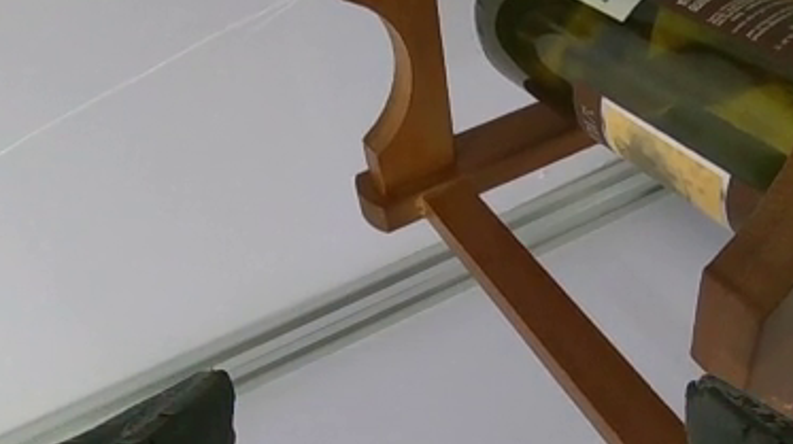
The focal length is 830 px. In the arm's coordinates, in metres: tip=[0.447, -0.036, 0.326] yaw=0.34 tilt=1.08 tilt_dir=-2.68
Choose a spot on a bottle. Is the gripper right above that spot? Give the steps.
Bottle: pixel (692, 62)
Where the gripper would land: (700, 269)
Gap right in the image ≈ -0.090 m
Gap up in the image ≈ -0.049 m (measured parallel to the ground, though from here the point appears above the landing spot)
Image right, in the arm's axes = (cos(yaw), sin(yaw)) = (cos(0.34), sin(0.34)) = (0.943, 0.333)
Image up, in the arm's axes = (-sin(yaw), cos(yaw)) = (-0.333, 0.943)
Move = gap right · image right + gap up · image up = -0.090 · (0.943, 0.333) + (-0.049) · (-0.333, 0.943) = (-0.069, -0.076) m
Goal = tip + move = (0.447, -0.036) + (-0.069, -0.076) = (0.378, -0.112) m
Distance to move = √((-0.069)² + (-0.076)²) = 0.103 m
Lined up (within 0.02 m)? 0.103 ≥ 0.02, so no
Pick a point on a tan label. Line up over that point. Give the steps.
Tan label: pixel (698, 179)
Where the gripper would land: (700, 269)
Gap right in the image ≈ -0.063 m
Gap up in the image ≈ -0.074 m (measured parallel to the ground, though from here the point appears above the landing spot)
Image right, in the arm's axes = (cos(yaw), sin(yaw)) = (cos(0.34), sin(0.34)) = (0.943, 0.333)
Image up, in the arm's axes = (-sin(yaw), cos(yaw)) = (-0.333, 0.943)
Move = gap right · image right + gap up · image up = -0.063 · (0.943, 0.333) + (-0.074) · (-0.333, 0.943) = (-0.035, -0.091) m
Goal = tip + move = (0.447, -0.036) + (-0.035, -0.091) = (0.412, -0.127) m
Distance to move = √((-0.035)² + (-0.091)²) = 0.097 m
Lined up to begin with (within 0.02 m)? 0.097 ≥ 0.02, so no
